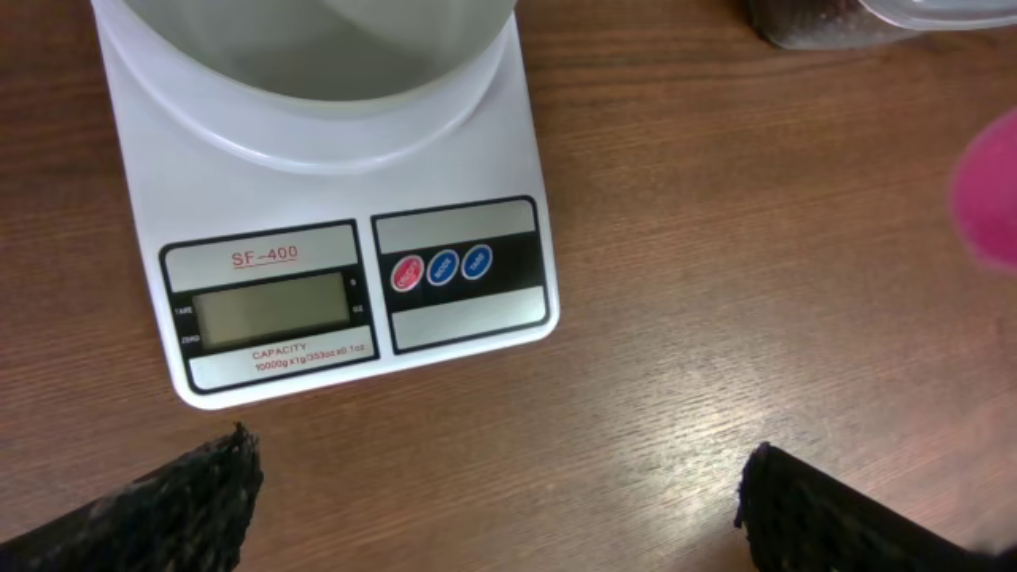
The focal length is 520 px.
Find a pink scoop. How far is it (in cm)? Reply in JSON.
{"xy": [987, 169], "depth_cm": 13.3}
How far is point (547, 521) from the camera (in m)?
0.239
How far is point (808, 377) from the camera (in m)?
0.283
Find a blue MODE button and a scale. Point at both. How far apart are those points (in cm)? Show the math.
Blue MODE button: pixel (442, 264), depth ≈ 21.0 cm
Scale: pixel (344, 231), depth ≈ 19.8 cm
Gap across the image ≈ 3.8 cm
Depth gap = 21.0 - 19.8 = 1.2 cm
Total distance = sqrt(gap across the image^2 + depth gap^2) = sqrt(3.8^2 + 1.2^2) = 4.0 cm
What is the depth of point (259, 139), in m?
0.175
